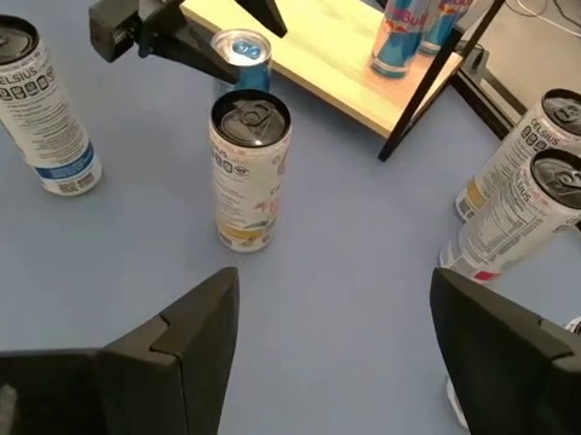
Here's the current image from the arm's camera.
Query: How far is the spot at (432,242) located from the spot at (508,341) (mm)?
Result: approximately 366 millimeters
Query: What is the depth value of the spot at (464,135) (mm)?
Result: approximately 511 millimeters
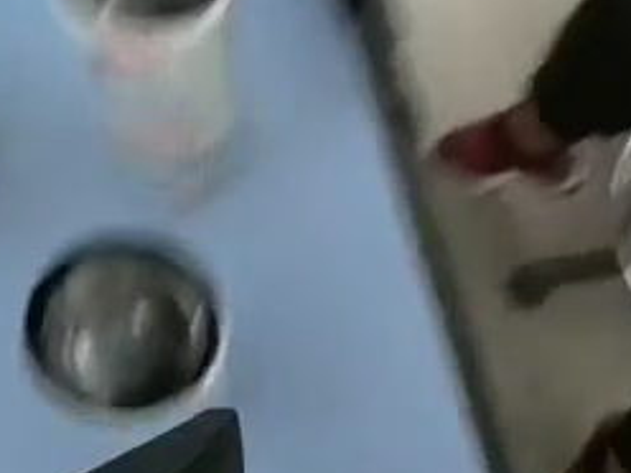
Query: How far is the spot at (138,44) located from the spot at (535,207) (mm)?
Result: approximately 1047 millimeters
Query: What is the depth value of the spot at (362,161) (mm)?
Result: approximately 434 millimeters
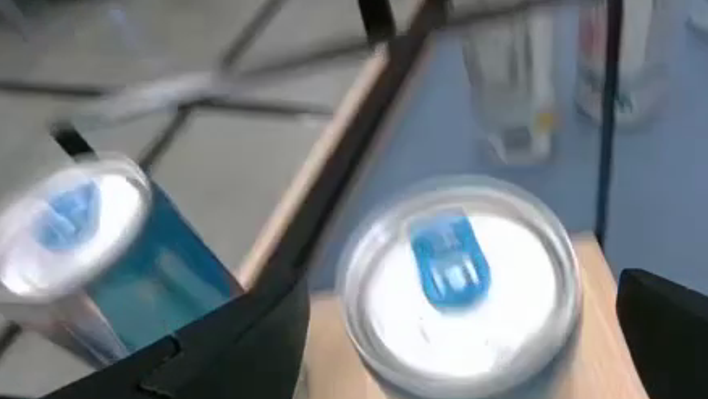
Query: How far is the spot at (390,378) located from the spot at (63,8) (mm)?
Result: approximately 3785 millimeters
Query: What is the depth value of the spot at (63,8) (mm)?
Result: approximately 3285 millimeters
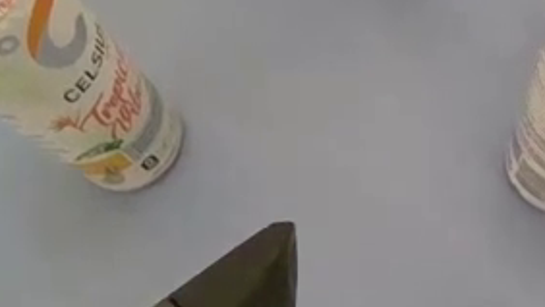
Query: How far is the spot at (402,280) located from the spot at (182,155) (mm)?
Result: approximately 135 millimeters
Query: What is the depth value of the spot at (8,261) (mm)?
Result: approximately 351 millimeters
